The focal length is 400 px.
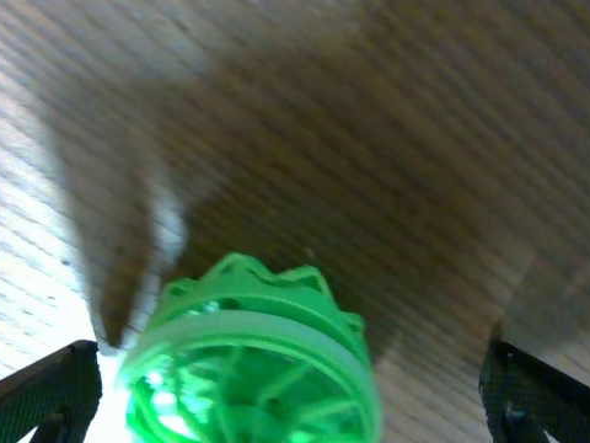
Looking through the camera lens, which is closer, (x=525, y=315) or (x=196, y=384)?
(x=196, y=384)

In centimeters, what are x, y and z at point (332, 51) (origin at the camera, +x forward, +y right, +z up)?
(6.8, 0.6, 2.9)

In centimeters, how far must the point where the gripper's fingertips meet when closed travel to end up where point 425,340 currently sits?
3.5

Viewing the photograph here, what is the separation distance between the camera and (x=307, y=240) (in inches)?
3.31

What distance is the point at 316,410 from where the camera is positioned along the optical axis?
0.07m

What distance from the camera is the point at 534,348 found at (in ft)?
0.32

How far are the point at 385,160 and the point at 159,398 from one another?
0.06m

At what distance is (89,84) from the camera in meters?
0.07

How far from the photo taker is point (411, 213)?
0.08 meters

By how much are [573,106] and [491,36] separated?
0.066 ft

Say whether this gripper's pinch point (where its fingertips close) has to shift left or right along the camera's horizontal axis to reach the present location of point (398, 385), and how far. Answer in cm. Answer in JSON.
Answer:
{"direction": "right", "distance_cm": 3.0}

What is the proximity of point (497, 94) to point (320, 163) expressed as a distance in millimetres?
33

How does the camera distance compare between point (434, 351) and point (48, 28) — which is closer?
point (48, 28)

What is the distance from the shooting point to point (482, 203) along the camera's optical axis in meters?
0.08

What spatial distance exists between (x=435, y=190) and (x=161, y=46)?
2.24 inches

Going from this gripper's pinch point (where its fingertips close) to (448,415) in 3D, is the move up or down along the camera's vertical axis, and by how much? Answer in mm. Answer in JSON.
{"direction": "down", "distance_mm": 18}

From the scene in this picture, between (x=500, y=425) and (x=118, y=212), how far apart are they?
0.309ft

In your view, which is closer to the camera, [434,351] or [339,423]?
[339,423]

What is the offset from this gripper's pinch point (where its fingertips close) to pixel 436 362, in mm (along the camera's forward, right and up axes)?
(3, 38, -1)

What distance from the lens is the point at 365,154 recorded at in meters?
0.08

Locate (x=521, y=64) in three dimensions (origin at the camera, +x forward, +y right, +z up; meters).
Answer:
(0.068, 0.038, 0.027)

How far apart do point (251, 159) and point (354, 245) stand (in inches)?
1.10

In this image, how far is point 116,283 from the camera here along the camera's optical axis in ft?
0.30

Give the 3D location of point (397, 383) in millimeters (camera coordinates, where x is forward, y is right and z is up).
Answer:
(102, 26, -41)

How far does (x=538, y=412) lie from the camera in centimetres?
7.5
